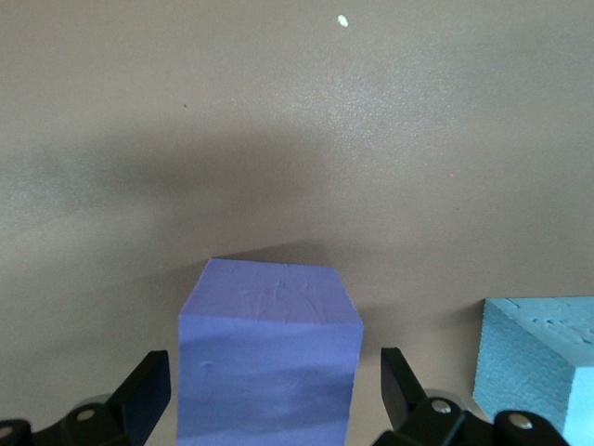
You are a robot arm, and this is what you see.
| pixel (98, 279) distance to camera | 16.8 centimetres |
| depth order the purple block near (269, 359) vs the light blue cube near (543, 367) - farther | the light blue cube |
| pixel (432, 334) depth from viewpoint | 18.3 centimetres |
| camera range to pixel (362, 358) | 18.4 centimetres |
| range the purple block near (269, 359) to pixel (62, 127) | 13.0 centimetres |
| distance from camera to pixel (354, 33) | 15.1 centimetres |
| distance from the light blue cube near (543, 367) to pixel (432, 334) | 5.1 centimetres |
